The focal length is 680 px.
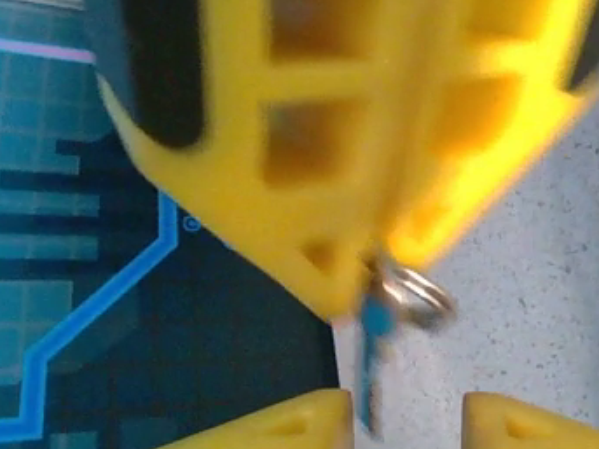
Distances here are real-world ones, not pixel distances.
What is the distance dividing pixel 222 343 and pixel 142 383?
0.256 ft

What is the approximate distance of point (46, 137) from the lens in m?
0.68

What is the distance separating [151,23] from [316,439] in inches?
1.93

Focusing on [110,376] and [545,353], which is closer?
[545,353]

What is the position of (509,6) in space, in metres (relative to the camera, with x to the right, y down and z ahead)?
(0.019, -0.020, 0.059)

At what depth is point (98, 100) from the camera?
716 mm

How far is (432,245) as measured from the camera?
75 mm

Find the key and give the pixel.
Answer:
[365, 362]

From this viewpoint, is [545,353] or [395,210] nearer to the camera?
[395,210]

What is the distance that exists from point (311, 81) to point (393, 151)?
0.01m

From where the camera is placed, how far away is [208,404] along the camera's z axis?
0.63 meters

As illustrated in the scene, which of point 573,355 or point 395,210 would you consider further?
point 573,355

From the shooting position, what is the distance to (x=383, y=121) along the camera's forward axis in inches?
2.39

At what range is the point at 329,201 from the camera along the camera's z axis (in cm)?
6.6

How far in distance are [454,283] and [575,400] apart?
13.1 centimetres

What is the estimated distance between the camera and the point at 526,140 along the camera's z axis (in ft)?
0.23

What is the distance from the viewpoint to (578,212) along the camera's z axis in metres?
0.35

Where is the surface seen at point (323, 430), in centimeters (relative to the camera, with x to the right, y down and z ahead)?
(0.3, 2.3, 7.9)
